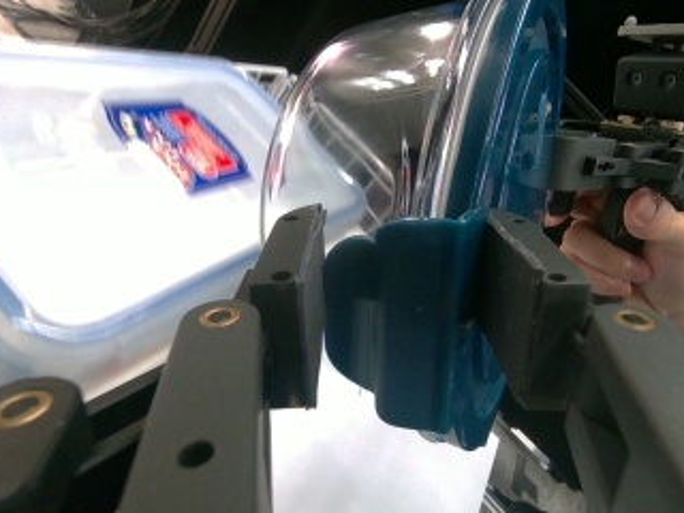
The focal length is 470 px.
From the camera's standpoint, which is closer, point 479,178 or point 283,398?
point 283,398

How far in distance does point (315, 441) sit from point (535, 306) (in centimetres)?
44.2

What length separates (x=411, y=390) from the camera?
0.112 meters

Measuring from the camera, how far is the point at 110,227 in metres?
0.154

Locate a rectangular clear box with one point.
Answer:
(78, 214)

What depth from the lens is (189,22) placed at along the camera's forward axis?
1528 mm

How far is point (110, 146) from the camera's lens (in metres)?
0.176

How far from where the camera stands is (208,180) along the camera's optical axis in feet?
0.645

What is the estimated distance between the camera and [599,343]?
0.069 m

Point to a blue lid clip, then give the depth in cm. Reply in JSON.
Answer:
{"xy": [409, 321], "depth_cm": 10.3}

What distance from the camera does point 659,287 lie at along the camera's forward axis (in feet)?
0.816

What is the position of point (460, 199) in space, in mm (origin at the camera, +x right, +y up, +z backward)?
(28, 14, -109)

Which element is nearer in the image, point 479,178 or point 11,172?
point 479,178

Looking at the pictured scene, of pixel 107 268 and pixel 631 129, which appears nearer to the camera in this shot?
pixel 107 268

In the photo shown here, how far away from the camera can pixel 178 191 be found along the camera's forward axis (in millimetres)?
182

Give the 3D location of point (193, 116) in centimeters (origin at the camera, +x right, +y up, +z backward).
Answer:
(-6.8, 6.5, -21.8)

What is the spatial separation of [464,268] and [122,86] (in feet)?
0.572

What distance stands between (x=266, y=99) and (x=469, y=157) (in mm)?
198

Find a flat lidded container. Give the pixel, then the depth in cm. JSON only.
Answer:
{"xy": [48, 204], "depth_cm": 14.6}

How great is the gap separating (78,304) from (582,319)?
0.126 metres
